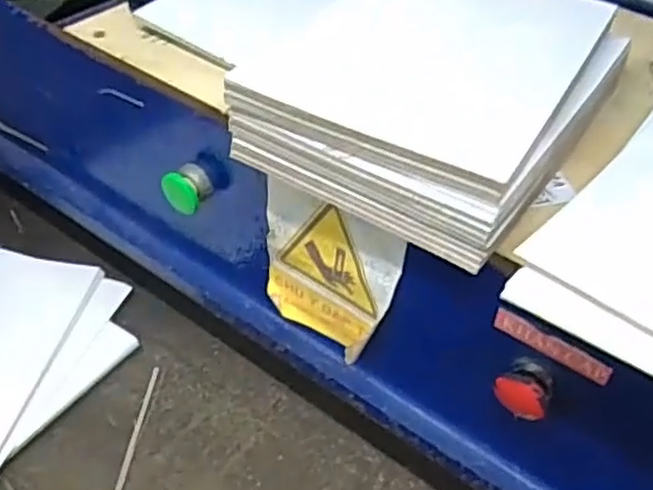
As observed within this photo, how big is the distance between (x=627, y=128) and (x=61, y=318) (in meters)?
0.60

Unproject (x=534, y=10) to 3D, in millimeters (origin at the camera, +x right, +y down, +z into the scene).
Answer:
(162, -182, 547)

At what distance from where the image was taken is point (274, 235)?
581 millimetres

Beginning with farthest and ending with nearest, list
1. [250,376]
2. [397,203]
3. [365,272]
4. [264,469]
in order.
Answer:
[250,376] > [264,469] > [365,272] > [397,203]

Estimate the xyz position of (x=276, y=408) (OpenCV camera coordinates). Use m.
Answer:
(-0.052, 0.172, 0.737)

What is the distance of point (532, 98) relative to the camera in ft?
1.61

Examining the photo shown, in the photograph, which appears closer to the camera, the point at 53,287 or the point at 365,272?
the point at 365,272

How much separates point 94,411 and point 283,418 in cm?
19.3

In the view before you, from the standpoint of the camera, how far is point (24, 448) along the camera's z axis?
68.3 centimetres

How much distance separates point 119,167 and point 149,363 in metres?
0.22

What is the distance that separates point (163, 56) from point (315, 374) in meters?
0.31

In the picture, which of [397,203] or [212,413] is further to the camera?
[212,413]

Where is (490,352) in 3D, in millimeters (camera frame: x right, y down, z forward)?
(118, 77, 500)

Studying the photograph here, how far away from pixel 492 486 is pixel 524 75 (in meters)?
0.32

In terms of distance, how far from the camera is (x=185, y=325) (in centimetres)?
80.9

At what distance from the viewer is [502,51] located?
0.53 metres

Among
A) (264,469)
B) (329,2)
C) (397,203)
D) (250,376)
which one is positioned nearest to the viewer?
(397,203)

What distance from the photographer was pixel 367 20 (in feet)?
1.92

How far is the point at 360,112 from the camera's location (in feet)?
1.71

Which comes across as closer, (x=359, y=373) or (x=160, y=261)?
(x=359, y=373)

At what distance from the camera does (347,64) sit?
1.846ft

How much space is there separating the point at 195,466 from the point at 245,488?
54 mm

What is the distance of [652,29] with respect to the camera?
2.311ft
